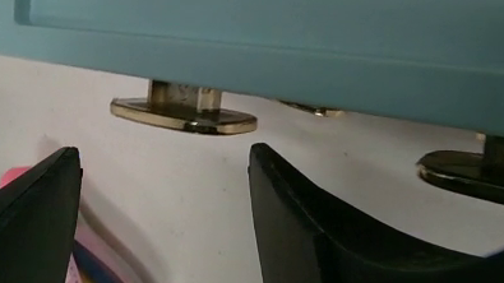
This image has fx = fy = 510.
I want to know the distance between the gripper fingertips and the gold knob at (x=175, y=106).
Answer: 27 millimeters.
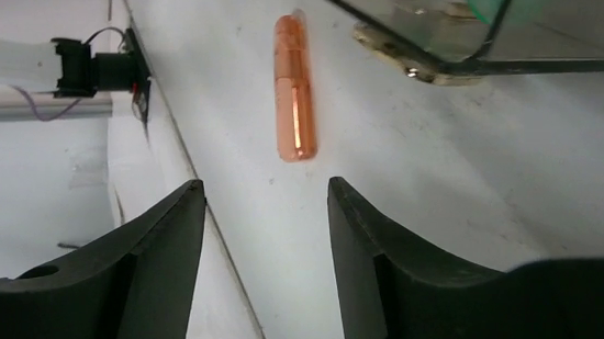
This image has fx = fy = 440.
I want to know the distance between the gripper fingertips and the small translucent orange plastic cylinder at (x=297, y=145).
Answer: 98 millimeters.
